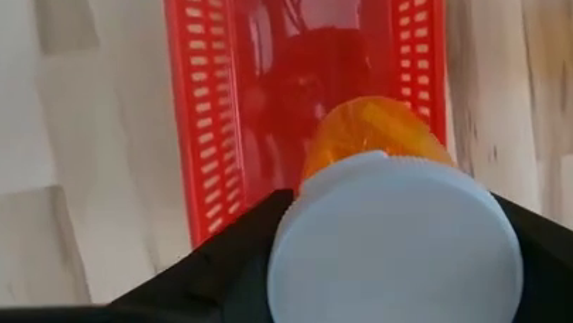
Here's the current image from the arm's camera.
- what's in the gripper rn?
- an orange bottle with a white cap
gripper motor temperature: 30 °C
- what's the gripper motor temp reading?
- The gripper motor temperature reads 30 °C.
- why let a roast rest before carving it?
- Resting lets the juices settle back into the meat so fewer run out when it's cut.
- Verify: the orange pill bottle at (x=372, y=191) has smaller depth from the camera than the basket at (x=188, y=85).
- Yep
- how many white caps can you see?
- There is one white cap in view.
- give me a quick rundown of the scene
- An orange translucent container with a white lid is close to the camera, between dark gripper parts. Behind it is a red plastic basket with slotted sides. The basket sits on a light wood-patterned surface.
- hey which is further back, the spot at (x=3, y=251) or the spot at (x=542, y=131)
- The spot at (x=3, y=251)
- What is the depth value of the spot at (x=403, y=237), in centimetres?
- About 7.5cm
